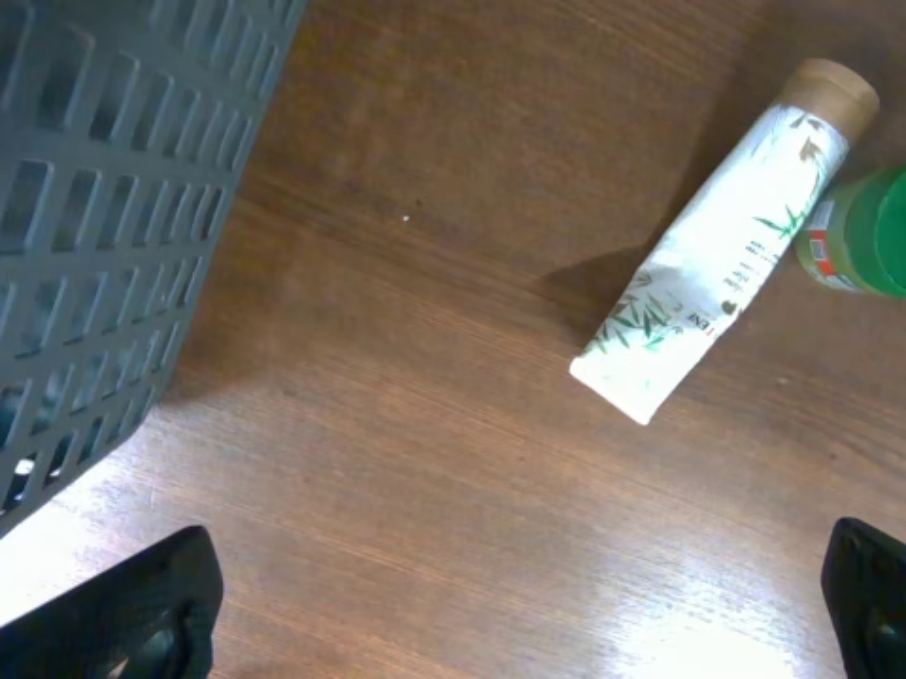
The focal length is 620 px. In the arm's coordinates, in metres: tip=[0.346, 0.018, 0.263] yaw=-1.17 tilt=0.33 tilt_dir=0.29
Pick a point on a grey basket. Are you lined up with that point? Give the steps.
Grey basket: at (95, 97)
Going straight down, the gripper lands at: (507, 339)
Error right in the image ~ -0.121 m
Error up in the image ~ 0.093 m
Image right, in the arm's axes = (cos(yaw), sin(yaw)) = (cos(-1.17), sin(-1.17)) = (0.390, -0.921)
Image up, in the arm's axes = (-sin(yaw), cos(yaw)) = (0.921, 0.390)
Move = error right * image right + error up * image up = -0.121 * (0.390, -0.921) + 0.093 * (0.921, 0.390) = (0.038, 0.148) m
Target = tip + move = (0.346, 0.018) + (0.038, 0.148) = (0.384, 0.166) m
Length of the move = sqrt(0.038**2 + 0.148**2) = 0.153 m
Lined up (within 0.02 m)? 0.153 >= 0.02, so no
